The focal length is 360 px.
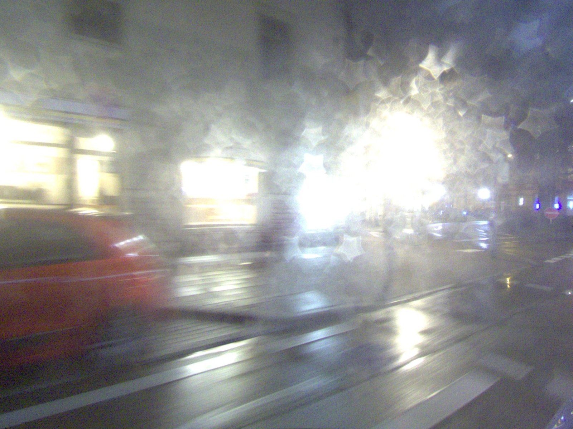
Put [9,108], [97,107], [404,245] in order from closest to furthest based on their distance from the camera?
[97,107], [9,108], [404,245]

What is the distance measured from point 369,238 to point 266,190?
5.44m

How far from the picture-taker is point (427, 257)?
32.2 feet

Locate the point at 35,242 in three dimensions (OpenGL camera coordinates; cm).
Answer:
(-224, -24, -330)

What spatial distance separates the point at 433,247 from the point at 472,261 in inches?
116

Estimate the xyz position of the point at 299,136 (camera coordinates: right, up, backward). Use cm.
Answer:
(44, 251, -1187)

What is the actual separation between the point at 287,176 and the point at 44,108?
6.53 metres

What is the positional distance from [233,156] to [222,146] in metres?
0.40

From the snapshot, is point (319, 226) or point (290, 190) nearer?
point (290, 190)

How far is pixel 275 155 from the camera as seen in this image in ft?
37.4

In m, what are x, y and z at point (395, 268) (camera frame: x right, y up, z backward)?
(2.46, -1.19, -7.96)

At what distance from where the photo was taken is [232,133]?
9824mm

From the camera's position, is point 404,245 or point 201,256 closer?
point 201,256

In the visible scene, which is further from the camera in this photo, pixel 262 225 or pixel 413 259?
pixel 262 225

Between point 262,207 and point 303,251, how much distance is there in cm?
216

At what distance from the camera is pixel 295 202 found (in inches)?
463

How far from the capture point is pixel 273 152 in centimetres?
1141

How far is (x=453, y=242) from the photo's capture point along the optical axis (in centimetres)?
1388

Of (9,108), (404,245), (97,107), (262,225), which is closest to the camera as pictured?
(97,107)

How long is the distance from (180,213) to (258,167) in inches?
109

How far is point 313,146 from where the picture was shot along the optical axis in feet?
39.9

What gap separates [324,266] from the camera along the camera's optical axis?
814 cm

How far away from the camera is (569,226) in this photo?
61.0ft
